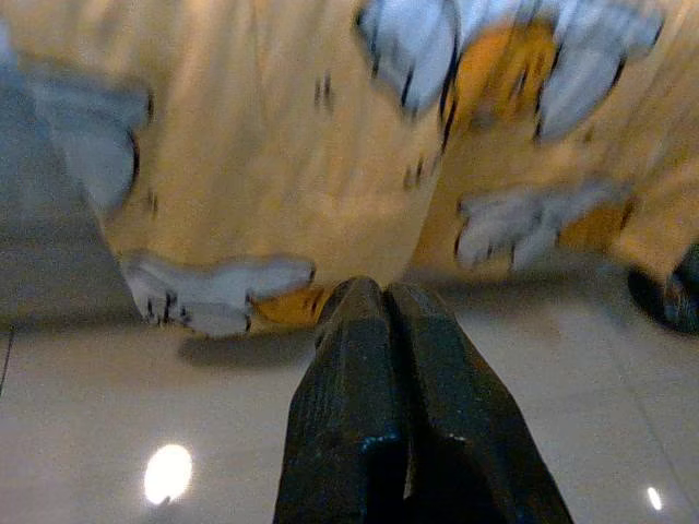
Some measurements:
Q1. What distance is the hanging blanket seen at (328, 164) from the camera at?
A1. 46.4 centimeters.

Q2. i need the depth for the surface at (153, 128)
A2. 41.0 centimeters.

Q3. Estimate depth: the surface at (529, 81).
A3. 47.4 centimeters.

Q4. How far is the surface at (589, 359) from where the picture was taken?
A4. 88.3 centimeters.

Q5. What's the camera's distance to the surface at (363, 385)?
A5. 6.2 centimeters.

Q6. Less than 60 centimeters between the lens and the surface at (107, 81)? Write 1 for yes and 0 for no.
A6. 1

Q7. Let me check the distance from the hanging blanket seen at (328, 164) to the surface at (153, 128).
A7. 16.9 centimeters.

